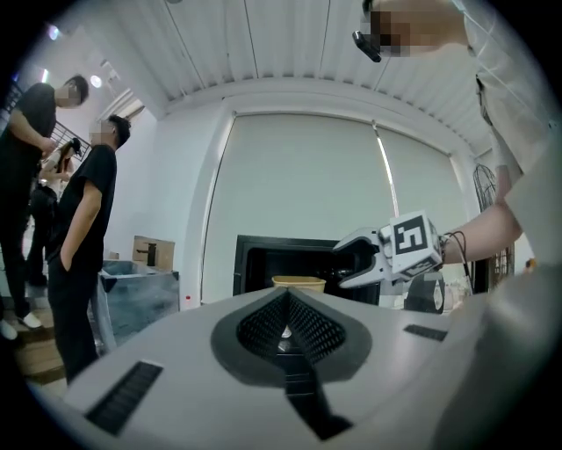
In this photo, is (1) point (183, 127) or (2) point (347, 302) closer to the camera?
(2) point (347, 302)

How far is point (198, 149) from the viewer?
0.981m

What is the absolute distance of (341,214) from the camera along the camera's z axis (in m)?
1.051

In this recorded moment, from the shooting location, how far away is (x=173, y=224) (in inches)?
33.02

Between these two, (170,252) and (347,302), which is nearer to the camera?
(347,302)

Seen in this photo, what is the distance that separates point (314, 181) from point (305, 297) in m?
1.141

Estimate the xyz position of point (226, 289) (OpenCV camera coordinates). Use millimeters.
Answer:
(-445, 523, 943)

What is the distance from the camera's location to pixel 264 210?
1.067 metres

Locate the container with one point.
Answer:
(299, 282)

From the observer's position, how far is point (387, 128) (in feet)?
4.252

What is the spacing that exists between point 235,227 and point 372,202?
1.229m

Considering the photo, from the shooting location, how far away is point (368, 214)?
3.451 ft

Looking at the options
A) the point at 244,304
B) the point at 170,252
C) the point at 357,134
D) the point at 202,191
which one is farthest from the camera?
the point at 357,134

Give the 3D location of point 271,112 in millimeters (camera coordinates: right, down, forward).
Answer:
(-125, -1339, 1310)

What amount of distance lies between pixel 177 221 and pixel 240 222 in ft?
1.592

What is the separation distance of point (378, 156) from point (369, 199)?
59.4cm

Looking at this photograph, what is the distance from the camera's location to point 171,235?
2.688ft

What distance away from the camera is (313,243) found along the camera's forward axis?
36.6 cm
